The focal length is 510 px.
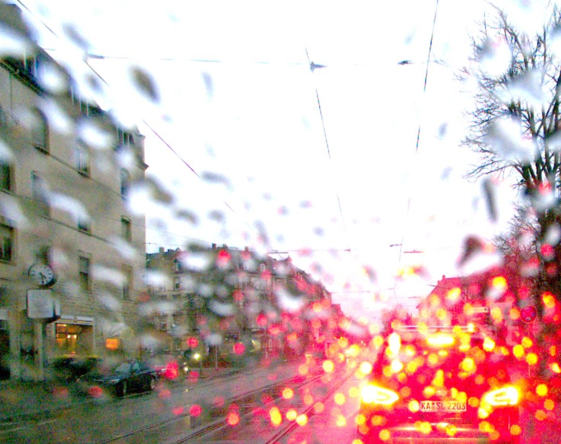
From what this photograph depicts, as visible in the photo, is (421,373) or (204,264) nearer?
(421,373)

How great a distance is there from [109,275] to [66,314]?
537cm

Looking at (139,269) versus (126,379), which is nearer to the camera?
(126,379)

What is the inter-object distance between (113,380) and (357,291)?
20.5 m

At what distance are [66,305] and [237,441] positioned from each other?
2587 centimetres

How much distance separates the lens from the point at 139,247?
41590mm

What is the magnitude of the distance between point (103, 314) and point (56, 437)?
2600 cm

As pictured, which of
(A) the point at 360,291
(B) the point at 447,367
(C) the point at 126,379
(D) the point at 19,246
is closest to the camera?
(B) the point at 447,367

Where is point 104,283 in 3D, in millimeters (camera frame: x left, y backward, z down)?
(10629, -36279, 4159)

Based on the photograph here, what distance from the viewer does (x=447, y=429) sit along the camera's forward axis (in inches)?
181

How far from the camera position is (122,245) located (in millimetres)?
39593

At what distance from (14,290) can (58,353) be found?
6.85 metres

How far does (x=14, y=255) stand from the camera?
2685 centimetres

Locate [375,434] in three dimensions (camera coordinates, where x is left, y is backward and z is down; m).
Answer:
(-0.94, -4.91, 2.13)

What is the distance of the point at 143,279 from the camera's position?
136 feet

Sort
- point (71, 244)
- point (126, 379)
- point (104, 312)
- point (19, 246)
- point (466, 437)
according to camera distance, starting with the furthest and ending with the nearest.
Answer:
point (104, 312) → point (71, 244) → point (19, 246) → point (126, 379) → point (466, 437)

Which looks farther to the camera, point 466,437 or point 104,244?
point 104,244

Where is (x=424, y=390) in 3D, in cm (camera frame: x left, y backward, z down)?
(-145, -485, 166)

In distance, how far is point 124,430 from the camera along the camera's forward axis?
1062 centimetres

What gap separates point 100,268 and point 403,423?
1315 inches

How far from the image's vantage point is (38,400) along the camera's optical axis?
1997 centimetres

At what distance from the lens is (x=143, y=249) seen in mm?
42128

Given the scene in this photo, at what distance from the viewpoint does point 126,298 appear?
126 feet
